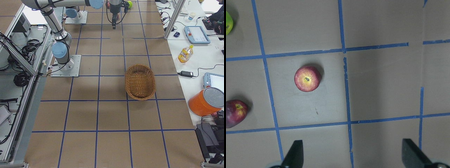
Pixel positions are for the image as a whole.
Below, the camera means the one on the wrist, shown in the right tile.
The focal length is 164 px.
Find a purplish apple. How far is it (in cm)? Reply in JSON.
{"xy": [235, 113], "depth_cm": 47.2}
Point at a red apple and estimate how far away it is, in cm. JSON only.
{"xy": [307, 78], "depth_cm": 45.6}
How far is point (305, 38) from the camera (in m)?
0.481
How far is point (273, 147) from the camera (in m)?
0.589
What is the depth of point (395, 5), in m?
0.457
